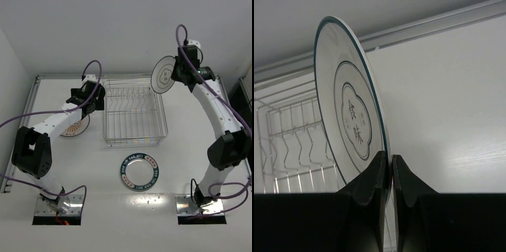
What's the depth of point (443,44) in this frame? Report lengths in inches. 18.3 inches
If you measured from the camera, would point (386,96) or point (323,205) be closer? point (323,205)
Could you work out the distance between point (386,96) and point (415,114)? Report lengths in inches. 3.2 inches
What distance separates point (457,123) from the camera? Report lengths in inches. 16.9 inches
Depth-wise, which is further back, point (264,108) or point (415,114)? point (264,108)
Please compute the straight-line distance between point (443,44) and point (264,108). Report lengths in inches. 19.1 inches
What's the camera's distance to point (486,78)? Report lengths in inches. 16.9 inches
